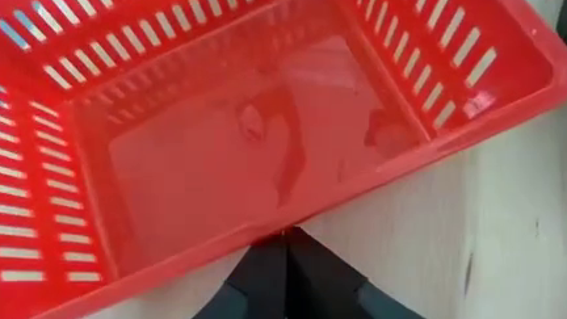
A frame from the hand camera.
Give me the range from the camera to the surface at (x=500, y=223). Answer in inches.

10.6 in.

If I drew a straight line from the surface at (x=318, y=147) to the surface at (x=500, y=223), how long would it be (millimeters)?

121 mm.

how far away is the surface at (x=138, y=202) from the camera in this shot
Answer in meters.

0.269 m.

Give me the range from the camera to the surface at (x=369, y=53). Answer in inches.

11.2 in.

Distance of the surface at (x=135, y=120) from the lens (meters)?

0.286 m.

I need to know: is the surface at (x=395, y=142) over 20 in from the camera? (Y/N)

N.

